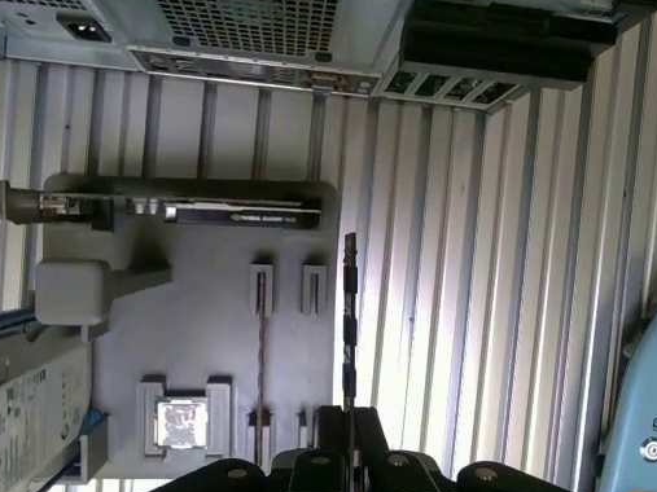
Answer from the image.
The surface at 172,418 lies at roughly 0.35 m from the camera.
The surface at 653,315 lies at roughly 0.37 m from the camera.
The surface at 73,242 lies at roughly 0.35 m from the camera.
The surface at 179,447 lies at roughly 0.35 m from the camera.
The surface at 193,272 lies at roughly 0.36 m from the camera.
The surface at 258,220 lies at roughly 0.29 m from the camera.
